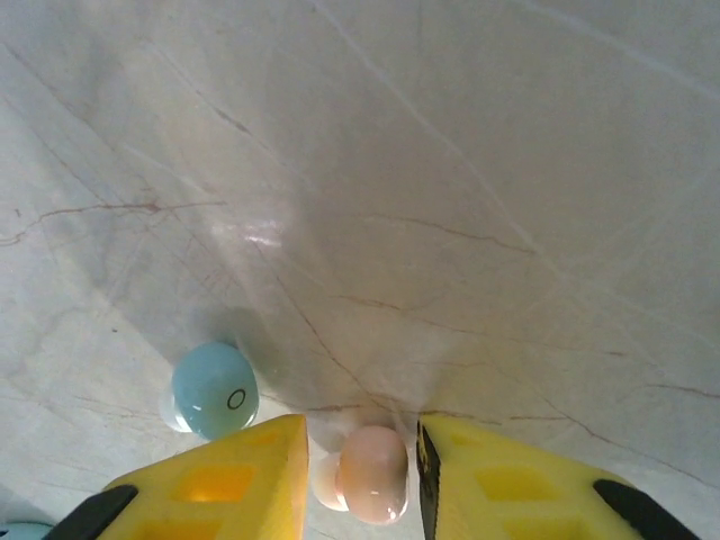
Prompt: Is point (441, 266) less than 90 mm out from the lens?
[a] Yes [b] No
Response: [a] Yes

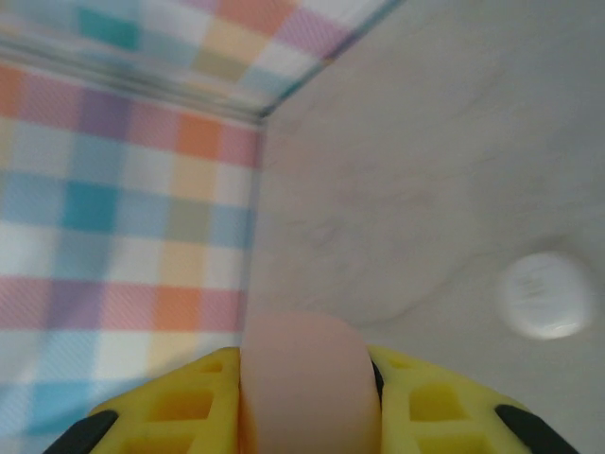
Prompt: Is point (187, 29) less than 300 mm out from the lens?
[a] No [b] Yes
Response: [a] No

